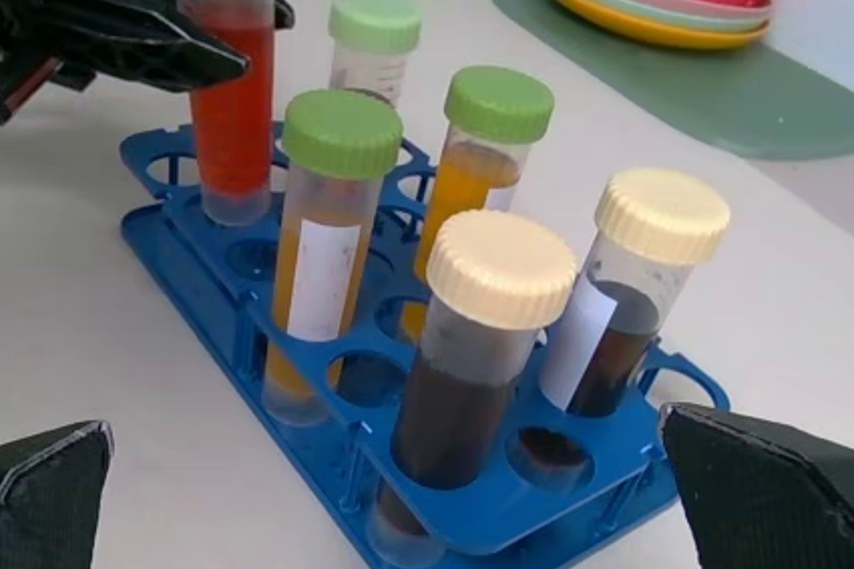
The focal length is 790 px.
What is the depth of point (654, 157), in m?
0.503
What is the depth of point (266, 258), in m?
0.304
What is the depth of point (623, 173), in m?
0.225
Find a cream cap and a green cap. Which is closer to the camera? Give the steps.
Cream cap: at (501, 270), depth ≈ 17.8 cm
Green cap: at (493, 103), depth ≈ 24.6 cm
Compare the depths: 17.8 < 24.6
Closer: cream cap
